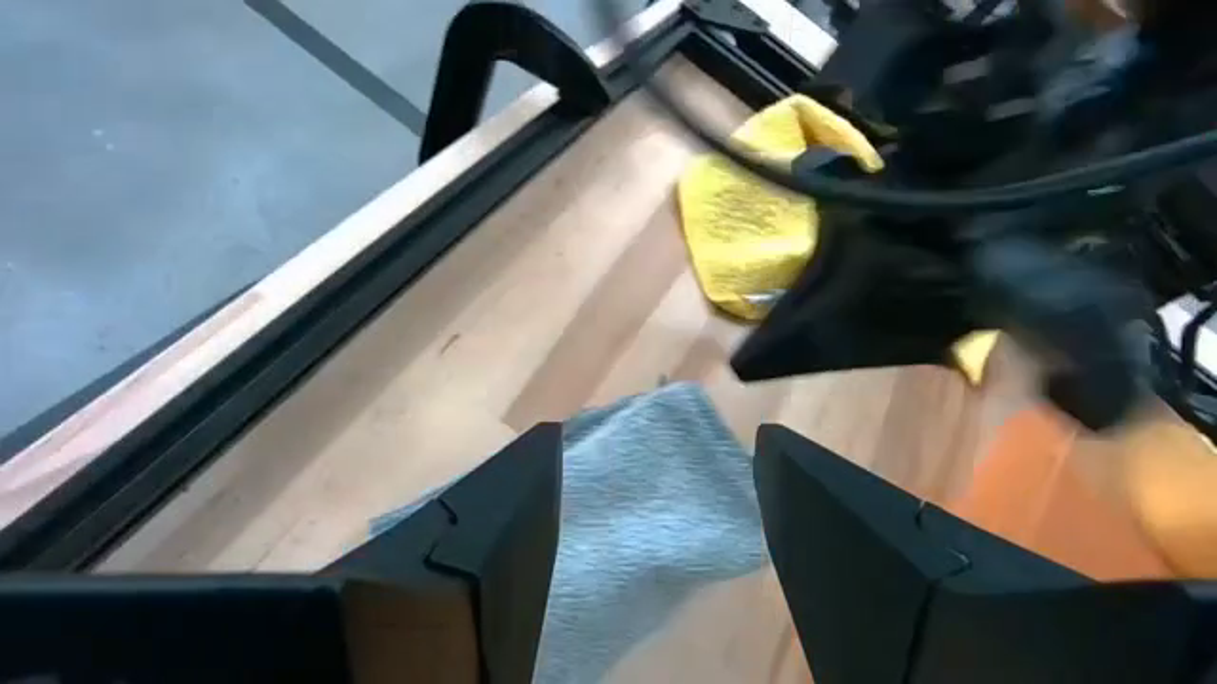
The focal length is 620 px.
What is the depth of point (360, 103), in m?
1.408
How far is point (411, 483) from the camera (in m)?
0.228
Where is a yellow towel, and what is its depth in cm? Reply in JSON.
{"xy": [750, 225], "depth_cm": 35.4}
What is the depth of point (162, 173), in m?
1.147
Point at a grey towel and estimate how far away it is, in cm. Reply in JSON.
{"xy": [660, 534], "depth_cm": 25.5}
